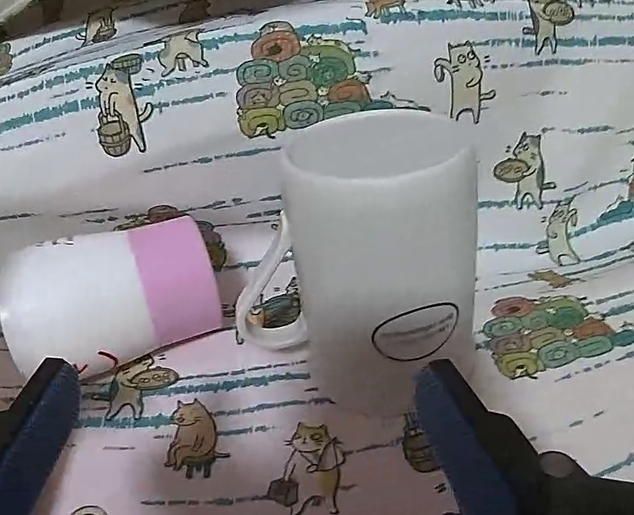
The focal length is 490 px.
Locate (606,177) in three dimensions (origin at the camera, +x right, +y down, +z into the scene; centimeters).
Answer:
(22.1, -5.6, 31.4)

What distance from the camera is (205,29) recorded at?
0.796ft

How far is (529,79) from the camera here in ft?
0.889

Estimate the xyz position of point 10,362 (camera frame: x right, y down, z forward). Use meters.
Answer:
(-0.186, 0.068, 0.249)

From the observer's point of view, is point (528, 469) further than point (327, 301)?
No

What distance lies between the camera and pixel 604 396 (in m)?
0.193

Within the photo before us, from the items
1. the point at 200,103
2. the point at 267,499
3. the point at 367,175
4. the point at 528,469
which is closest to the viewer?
the point at 528,469

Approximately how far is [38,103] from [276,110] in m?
0.139

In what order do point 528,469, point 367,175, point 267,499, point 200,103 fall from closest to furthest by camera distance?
point 528,469, point 367,175, point 267,499, point 200,103

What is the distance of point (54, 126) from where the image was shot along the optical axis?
0.779 feet

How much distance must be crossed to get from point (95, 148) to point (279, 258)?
134 millimetres

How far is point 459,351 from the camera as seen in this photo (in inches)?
7.93

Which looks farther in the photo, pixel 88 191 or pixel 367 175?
pixel 88 191

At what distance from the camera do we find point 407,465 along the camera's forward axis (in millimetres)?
181

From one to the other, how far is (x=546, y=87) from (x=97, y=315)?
296 mm

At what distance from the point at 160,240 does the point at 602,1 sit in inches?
12.66

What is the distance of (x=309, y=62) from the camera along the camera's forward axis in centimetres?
24.7

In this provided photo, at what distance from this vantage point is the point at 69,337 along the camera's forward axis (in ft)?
0.663

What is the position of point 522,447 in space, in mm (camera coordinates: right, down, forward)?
(40, 36, 81)

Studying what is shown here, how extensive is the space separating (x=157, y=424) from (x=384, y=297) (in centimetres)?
12.5

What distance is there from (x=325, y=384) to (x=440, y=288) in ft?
0.243

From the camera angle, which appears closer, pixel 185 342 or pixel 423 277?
pixel 423 277

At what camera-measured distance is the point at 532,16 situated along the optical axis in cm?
25.0
